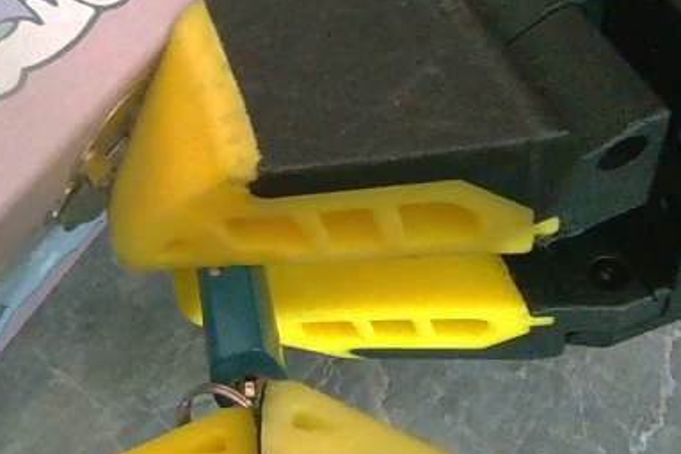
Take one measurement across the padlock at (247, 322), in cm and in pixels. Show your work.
Physical size ≈ 1.1 cm
Edges: (203, 329), (275, 319)
Apparent size = √((275 − 203)² + (329 − 319)²) = 73 px
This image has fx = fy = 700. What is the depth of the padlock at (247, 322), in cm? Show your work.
Distance = focal length × physical size ÷ apparent size = 700 × 1.1 ÷ 73 = 10.5 cm
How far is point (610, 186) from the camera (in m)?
0.082
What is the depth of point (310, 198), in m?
0.086
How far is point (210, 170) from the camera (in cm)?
8.9
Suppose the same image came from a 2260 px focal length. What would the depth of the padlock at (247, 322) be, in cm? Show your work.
Distance = focal length × physical size ÷ apparent size = 2260 × 1.1 ÷ 73 = 34.1 cm
